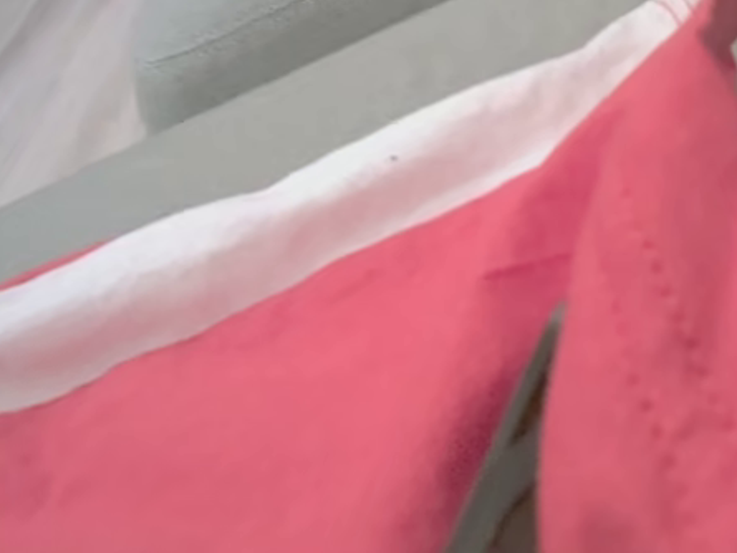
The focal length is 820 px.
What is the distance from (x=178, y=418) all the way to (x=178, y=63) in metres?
0.378

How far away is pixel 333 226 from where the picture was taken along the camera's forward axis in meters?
0.170

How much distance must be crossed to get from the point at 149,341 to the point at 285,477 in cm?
5.5

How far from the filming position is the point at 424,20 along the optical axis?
0.933ft

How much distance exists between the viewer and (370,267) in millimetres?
162

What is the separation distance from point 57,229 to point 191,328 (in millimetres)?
141

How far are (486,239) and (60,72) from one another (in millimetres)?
1741

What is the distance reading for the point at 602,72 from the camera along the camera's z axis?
15.5cm

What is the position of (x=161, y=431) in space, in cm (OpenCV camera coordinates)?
(-3.6, 2.8, 16.3)

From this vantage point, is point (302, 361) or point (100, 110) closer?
point (302, 361)

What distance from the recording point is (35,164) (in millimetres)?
1476

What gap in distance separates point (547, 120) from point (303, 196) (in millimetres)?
51

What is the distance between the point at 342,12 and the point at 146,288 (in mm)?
321

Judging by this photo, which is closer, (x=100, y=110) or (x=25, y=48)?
(x=100, y=110)

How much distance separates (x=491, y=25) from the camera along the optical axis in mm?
252

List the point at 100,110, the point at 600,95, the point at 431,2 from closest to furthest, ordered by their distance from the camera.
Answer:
the point at 600,95
the point at 431,2
the point at 100,110

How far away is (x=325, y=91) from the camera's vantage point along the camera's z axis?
279mm

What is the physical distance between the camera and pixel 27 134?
5.241 feet

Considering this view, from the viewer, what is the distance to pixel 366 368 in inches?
5.68

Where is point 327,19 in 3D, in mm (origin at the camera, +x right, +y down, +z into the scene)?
(-21, -142, 468)

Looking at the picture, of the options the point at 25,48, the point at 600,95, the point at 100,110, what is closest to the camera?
the point at 600,95

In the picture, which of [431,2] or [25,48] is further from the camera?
[25,48]

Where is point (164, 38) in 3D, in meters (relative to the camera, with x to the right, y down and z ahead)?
(-0.113, -0.138, 0.517)
